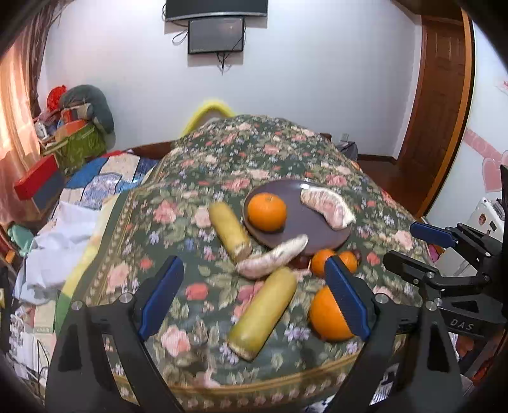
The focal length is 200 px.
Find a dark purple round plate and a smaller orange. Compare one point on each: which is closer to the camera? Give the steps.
Dark purple round plate: pixel (302, 220), depth ≈ 33.6 cm
Smaller orange: pixel (267, 211), depth ≈ 29.2 cm
Comparison: 29.2 < 33.6
Closer to the camera: smaller orange
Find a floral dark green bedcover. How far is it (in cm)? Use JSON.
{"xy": [157, 220], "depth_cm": 30.5}
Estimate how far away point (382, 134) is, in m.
1.750
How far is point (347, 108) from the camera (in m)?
1.528
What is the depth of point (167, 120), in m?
1.360
